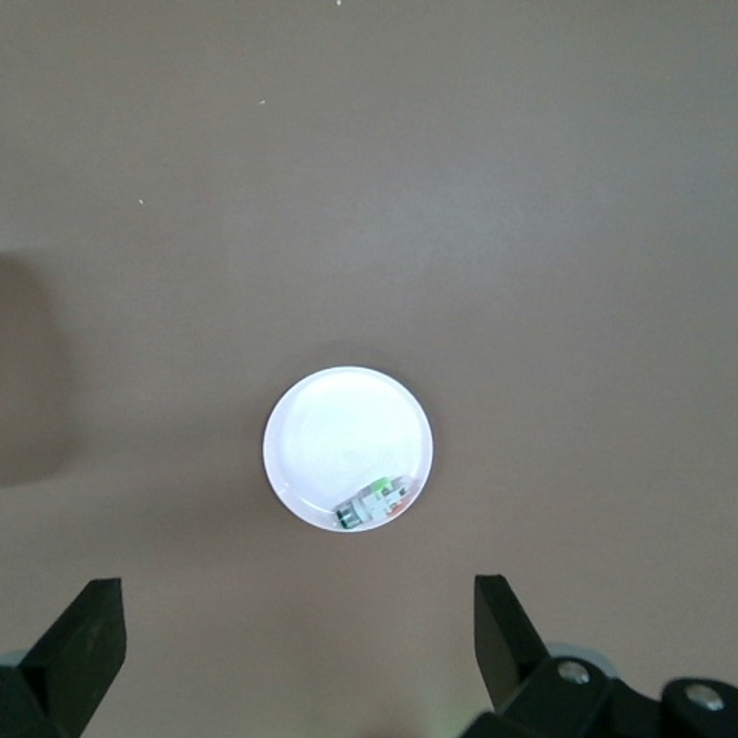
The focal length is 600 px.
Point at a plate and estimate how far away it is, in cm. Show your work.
Location: (346, 437)
Endpoints: (263, 448), (432, 448)
Size in the image = 432 - 263 = 169 px
Actual size: about 18.5 cm
Distance = focal length * actual size / size in the image = 600 * 18.5 / 169 = 65.7 cm
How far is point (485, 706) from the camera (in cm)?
70.1
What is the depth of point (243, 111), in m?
0.626
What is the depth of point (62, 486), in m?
0.672
